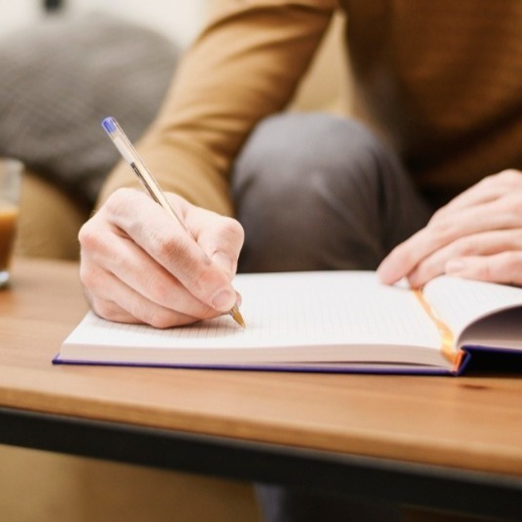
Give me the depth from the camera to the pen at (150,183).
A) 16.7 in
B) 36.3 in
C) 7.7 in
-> B) 36.3 in
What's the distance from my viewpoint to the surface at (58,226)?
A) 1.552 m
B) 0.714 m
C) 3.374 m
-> A) 1.552 m
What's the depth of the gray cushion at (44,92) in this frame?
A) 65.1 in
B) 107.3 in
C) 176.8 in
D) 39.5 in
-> A) 65.1 in
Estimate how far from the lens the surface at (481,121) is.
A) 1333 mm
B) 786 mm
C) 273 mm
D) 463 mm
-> A) 1333 mm
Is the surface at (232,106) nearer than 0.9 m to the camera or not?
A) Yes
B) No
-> B) No
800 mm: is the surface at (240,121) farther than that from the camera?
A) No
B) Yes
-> B) Yes
